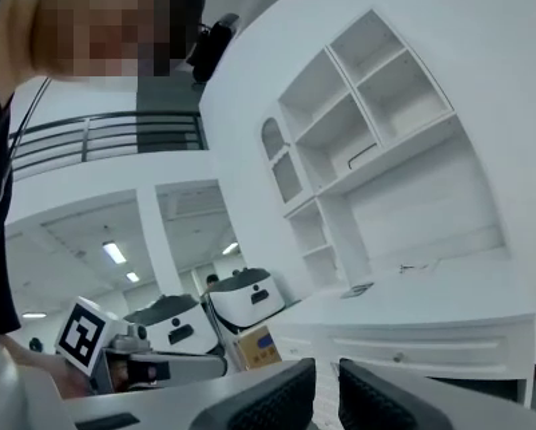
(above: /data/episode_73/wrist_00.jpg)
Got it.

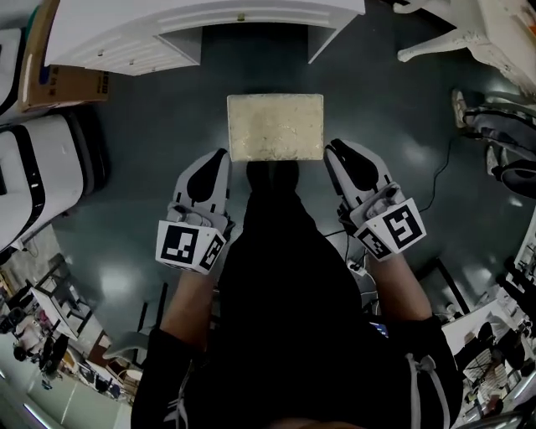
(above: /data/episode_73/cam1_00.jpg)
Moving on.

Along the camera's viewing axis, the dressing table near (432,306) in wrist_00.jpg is 0.35 m out.
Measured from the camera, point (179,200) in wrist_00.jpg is 2.90 m away.
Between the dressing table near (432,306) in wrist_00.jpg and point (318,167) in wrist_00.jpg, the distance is 0.91 m.
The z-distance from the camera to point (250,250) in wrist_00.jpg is 2.20 m.
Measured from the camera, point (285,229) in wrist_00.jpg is 1.63 m away.
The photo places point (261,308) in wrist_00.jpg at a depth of 1.47 m.
